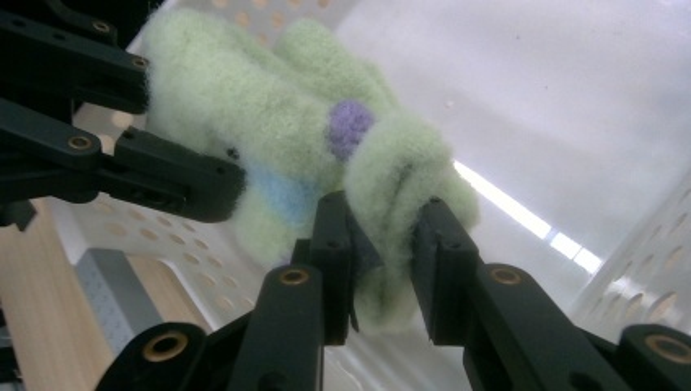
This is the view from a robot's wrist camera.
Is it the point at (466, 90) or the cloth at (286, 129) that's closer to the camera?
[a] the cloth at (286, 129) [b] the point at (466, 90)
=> [a]
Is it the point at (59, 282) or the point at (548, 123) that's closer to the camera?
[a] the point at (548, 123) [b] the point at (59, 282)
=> [a]
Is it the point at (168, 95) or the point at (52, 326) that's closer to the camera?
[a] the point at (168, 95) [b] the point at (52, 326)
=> [a]
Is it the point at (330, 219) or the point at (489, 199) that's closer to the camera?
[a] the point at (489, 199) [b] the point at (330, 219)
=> [b]
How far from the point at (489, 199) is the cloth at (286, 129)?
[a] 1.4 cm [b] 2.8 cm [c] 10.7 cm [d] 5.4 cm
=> [c]
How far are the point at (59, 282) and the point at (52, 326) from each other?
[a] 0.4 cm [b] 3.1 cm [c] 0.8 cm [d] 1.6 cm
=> [b]
